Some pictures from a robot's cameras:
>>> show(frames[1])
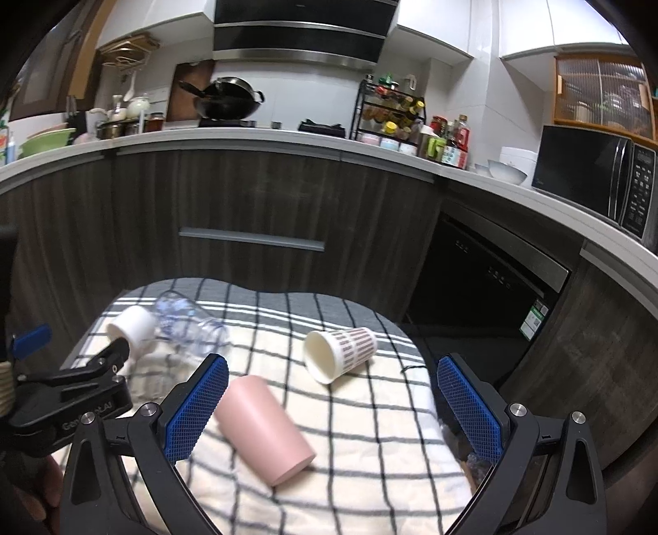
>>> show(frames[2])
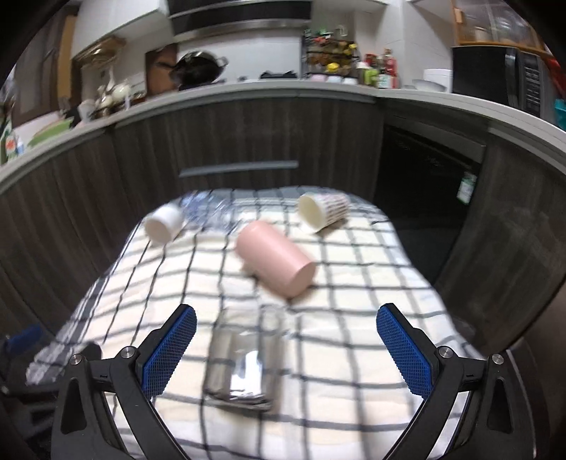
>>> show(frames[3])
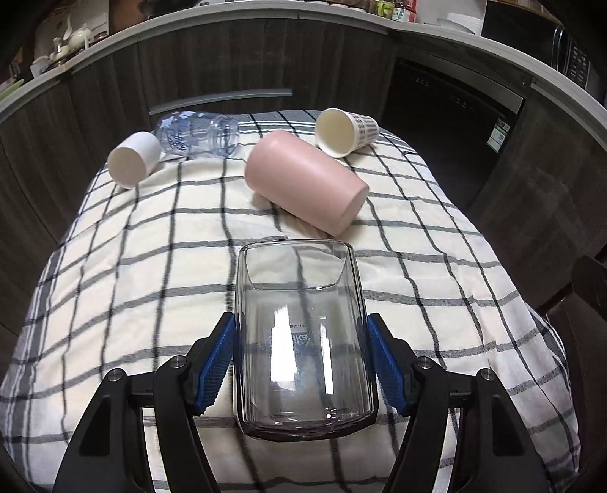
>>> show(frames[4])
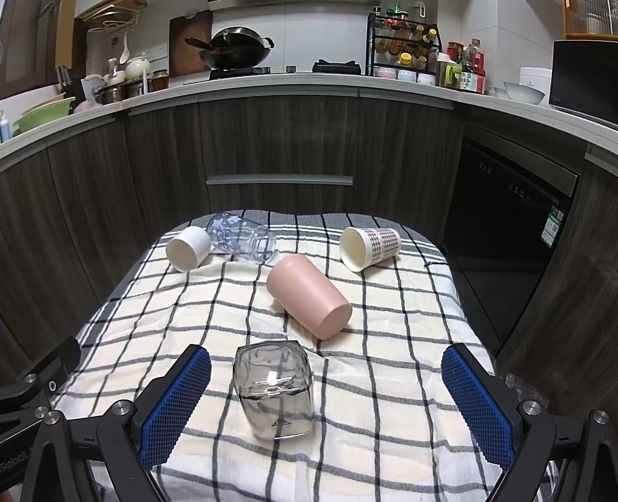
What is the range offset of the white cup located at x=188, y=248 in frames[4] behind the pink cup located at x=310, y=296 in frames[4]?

101 mm

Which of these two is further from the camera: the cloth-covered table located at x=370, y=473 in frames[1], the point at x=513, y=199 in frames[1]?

the point at x=513, y=199 in frames[1]

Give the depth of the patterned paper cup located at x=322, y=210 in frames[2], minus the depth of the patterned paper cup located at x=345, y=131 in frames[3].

91 mm

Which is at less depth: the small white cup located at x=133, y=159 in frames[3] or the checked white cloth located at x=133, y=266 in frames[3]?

the checked white cloth

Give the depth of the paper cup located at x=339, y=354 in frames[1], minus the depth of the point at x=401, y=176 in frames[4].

-736 mm

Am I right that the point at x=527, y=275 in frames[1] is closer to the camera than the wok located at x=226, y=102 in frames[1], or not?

yes

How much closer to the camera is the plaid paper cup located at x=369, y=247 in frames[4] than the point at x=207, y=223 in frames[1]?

423 mm

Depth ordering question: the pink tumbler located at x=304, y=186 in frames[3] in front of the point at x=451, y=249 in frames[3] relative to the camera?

yes

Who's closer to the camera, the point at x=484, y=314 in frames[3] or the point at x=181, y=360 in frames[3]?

the point at x=181, y=360 in frames[3]

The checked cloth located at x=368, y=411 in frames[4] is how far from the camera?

265 mm

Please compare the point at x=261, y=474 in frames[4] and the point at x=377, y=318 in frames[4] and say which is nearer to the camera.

the point at x=261, y=474 in frames[4]

